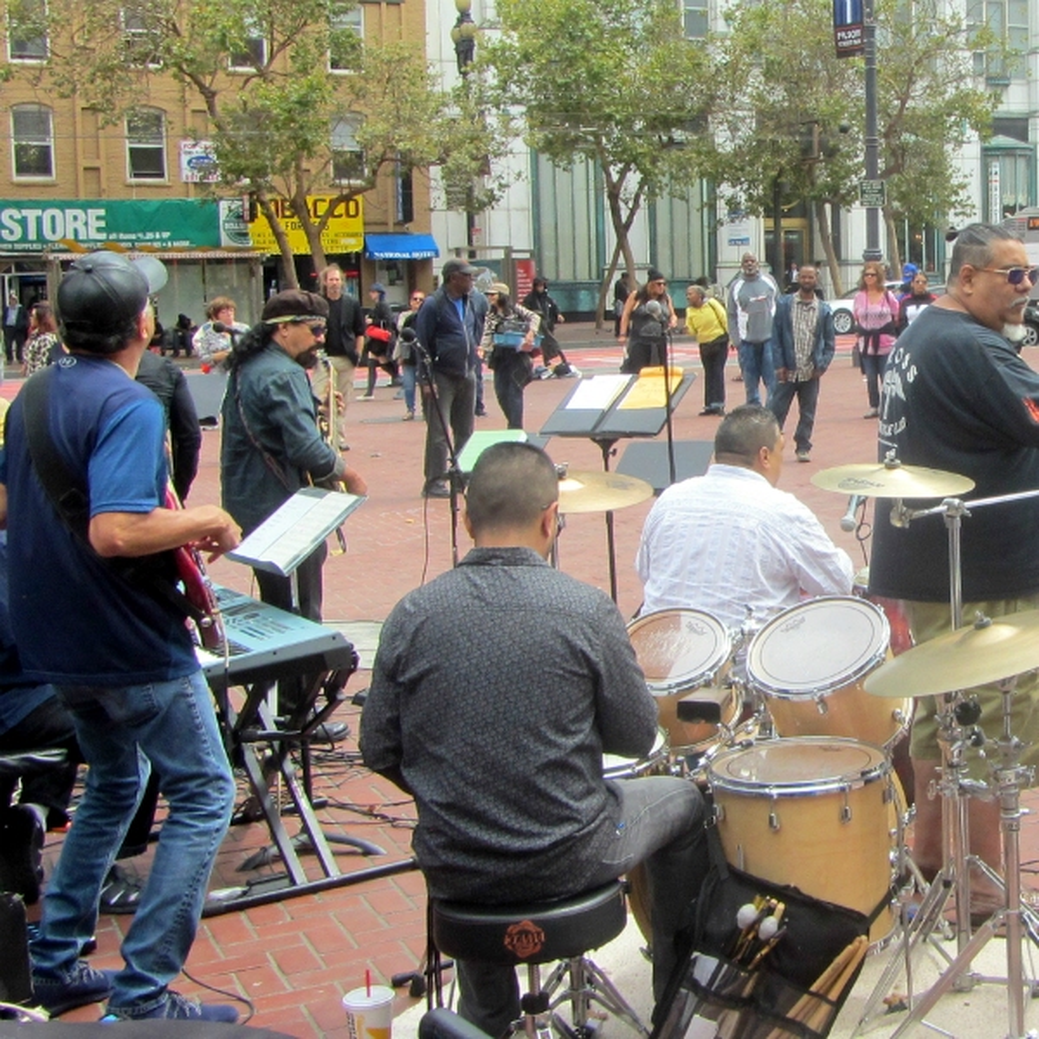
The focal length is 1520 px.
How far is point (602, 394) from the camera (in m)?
7.617
